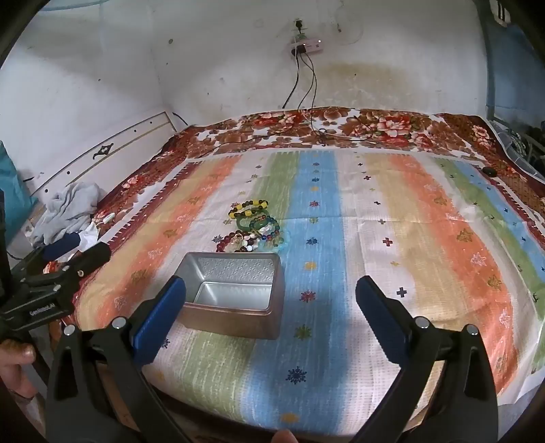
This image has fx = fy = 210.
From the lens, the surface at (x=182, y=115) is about 1.21 m away.
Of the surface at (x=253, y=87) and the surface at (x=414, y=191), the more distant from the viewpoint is the surface at (x=253, y=87).
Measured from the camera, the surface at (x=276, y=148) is 0.80 m away.
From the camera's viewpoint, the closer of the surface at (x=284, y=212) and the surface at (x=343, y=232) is the surface at (x=343, y=232).
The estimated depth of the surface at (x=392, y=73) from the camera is 0.77 m.
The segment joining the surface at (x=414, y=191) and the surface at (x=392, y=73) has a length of 0.82 m.
